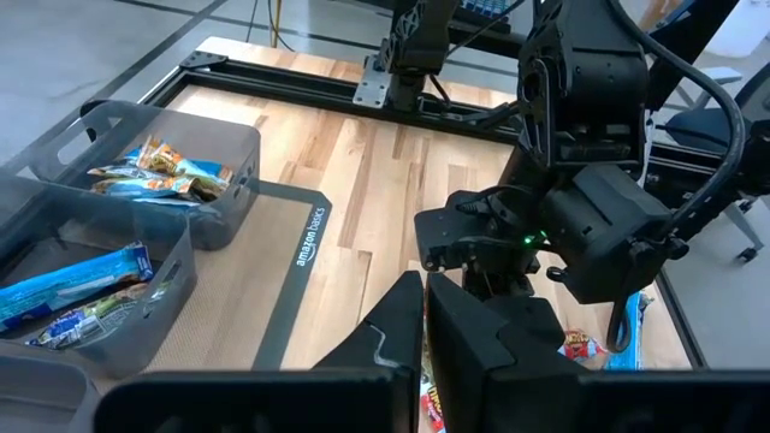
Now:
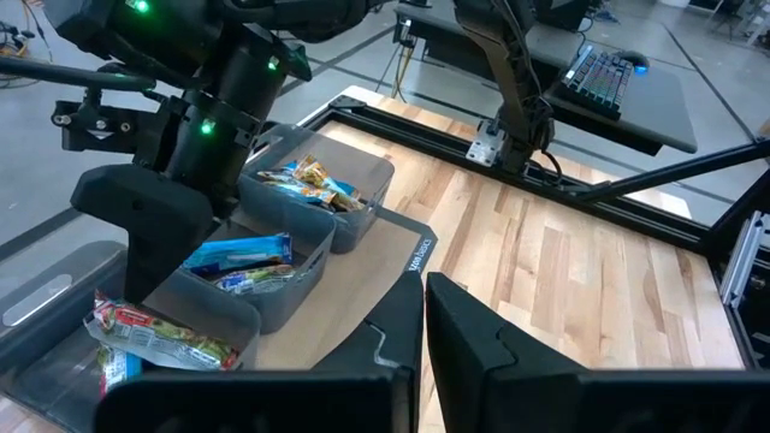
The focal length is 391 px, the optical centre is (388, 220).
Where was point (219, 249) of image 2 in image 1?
[42, 286]
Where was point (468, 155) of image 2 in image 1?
[355, 100]
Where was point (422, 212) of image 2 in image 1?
[311, 176]
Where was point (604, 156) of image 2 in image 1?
[504, 71]
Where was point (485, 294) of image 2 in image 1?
[391, 256]
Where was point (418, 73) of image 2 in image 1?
[307, 11]
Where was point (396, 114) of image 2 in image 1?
[267, 65]
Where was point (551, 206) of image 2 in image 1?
[453, 140]
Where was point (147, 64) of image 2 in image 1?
moved
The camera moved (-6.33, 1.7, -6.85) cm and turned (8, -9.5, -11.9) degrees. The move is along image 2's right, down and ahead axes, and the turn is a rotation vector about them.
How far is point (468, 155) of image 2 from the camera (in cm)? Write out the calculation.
Match in image 1: (355, 100)
Lens distortion: small
Corrected for the turn = (355, 100) rotated by (-8, 9.5, 11.9) degrees = (439, 160)
Shift in x = 439 - 468 = -29 px
Pixels from centre = 439 - 388 = 51 px
Depth = (focal length · move right - pixels from centre · move ahead) / shift = (391 · (-6.33) - 51 · (-6.85)) / (-29) = (-2475.03 - (-349.35)) / (-29) = -2125.68 / (-29) = 73.3 cm
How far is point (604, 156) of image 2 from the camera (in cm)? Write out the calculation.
Match in image 1: (504, 71)
Lens distortion: small
Corrected for the turn = (504, 71) rotated by (-8, 9.5, 11.9) degrees = (597, 157)
Shift in x = 597 - 604 = -7 px, too small to triangulate
Depth by eye ≈ 251.6 cm
